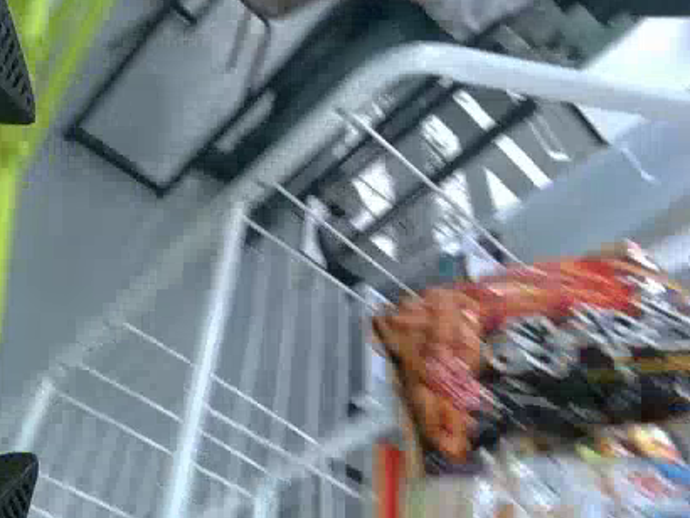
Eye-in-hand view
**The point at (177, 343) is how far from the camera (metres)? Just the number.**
1.400

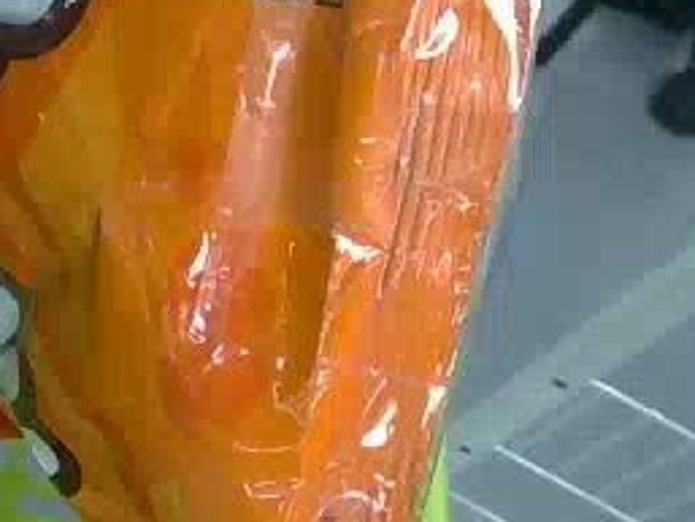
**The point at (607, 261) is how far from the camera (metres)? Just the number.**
1.366

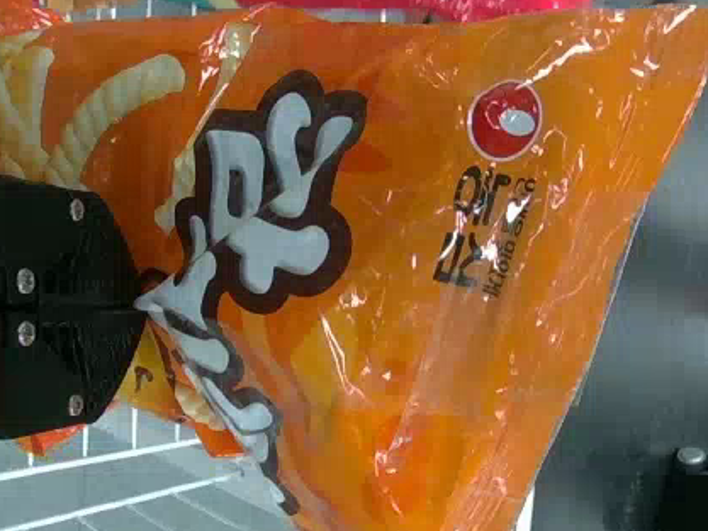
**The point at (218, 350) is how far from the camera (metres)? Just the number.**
0.139

